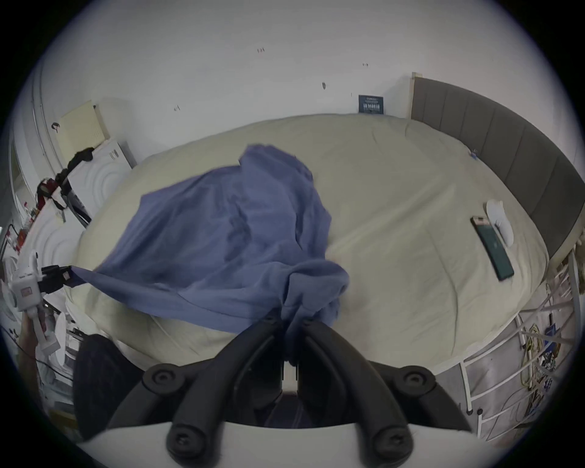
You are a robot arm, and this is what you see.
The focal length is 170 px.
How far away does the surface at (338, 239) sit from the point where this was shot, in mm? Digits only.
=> 276
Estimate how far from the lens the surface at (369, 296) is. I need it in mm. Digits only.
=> 214
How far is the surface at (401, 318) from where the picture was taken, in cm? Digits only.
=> 18.4
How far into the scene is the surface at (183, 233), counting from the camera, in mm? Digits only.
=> 313
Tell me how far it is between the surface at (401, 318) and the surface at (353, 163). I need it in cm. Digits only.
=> 38.3
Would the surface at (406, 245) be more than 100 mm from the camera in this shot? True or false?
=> True
